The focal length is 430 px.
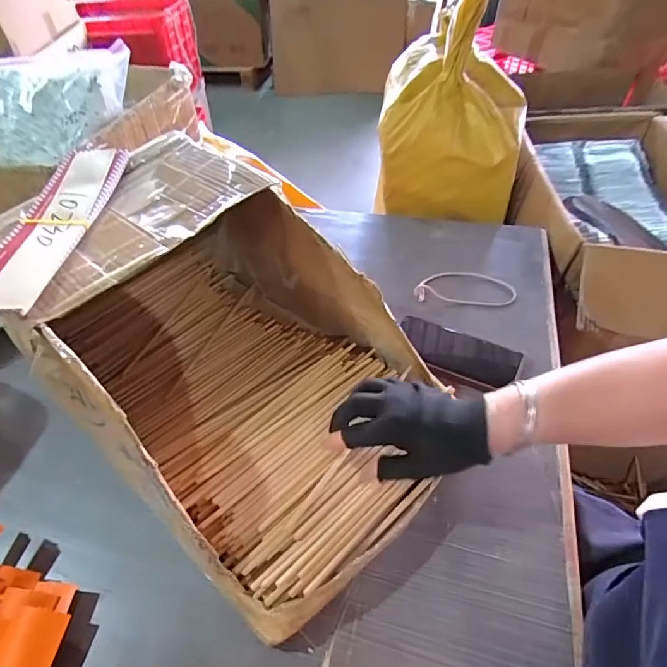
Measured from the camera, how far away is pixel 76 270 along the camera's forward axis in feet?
1.268

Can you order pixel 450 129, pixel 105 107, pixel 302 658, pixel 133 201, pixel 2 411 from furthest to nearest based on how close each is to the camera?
pixel 450 129, pixel 105 107, pixel 2 411, pixel 133 201, pixel 302 658

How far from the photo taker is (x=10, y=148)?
26.89 inches

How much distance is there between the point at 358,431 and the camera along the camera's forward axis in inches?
14.88

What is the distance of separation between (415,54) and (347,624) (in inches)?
40.48

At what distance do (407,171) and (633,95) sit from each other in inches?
30.63

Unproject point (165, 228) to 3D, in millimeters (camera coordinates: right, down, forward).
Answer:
(-169, -102, 431)

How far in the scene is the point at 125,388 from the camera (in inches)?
20.14

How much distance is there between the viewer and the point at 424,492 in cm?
41.0

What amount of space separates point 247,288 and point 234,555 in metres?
0.431

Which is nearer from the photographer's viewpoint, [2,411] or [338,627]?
[338,627]

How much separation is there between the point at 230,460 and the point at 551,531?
0.325 meters

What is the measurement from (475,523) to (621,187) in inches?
33.37

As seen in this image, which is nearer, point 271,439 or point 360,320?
point 271,439

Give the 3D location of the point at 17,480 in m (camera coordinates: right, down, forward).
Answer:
(-0.368, 0.171, 0.459)

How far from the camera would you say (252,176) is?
0.475 m

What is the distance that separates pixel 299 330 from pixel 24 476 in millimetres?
381

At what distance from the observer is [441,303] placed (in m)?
0.671

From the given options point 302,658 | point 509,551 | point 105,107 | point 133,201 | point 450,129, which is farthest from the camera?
point 450,129

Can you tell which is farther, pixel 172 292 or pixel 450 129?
pixel 450 129

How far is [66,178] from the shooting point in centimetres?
49.5

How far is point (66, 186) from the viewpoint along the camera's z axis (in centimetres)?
48.3

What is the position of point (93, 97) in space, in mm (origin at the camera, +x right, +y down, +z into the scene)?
(-365, -353, 668)
